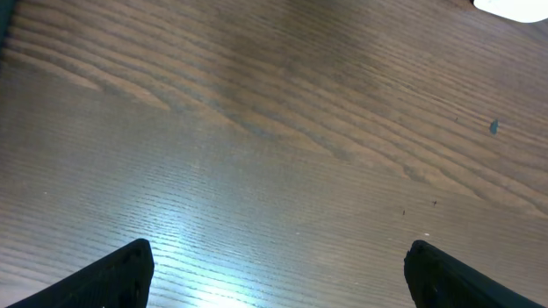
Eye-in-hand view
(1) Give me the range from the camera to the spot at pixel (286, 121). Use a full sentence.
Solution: The spot at pixel (286, 121) has a depth from the camera of 27.8cm.
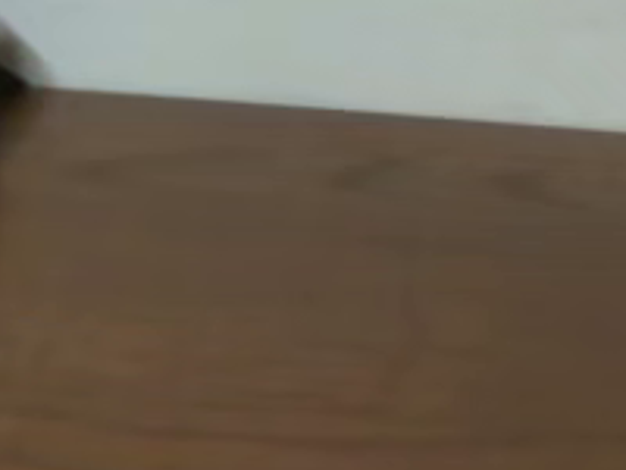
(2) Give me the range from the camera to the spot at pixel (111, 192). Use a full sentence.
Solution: The spot at pixel (111, 192) has a depth from the camera of 51.0cm.
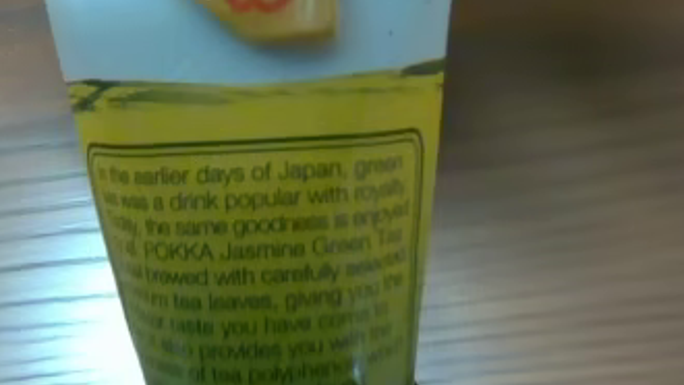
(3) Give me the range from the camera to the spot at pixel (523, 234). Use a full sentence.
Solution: The spot at pixel (523, 234) has a depth from the camera of 12.7cm.
